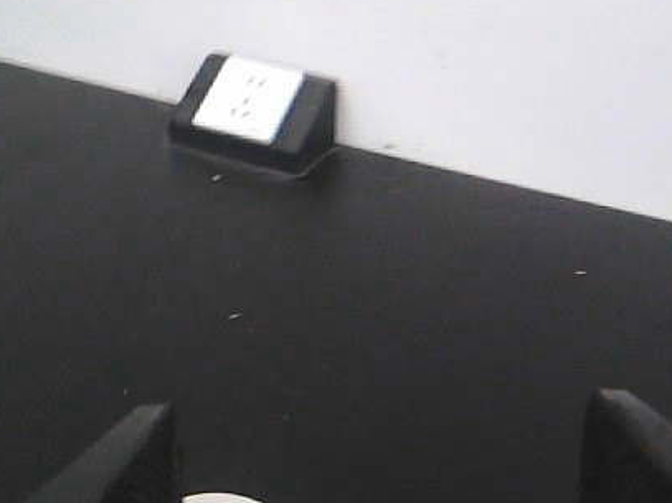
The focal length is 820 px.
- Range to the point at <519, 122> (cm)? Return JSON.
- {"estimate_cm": 76.1}
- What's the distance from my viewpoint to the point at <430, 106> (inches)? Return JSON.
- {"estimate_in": 31.2}
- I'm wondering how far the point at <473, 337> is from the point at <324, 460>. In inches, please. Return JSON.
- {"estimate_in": 6.3}
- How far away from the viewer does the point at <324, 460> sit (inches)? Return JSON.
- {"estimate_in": 19.3}
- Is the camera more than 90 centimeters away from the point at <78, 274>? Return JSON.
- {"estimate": false}
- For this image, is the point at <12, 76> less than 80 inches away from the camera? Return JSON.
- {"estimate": true}
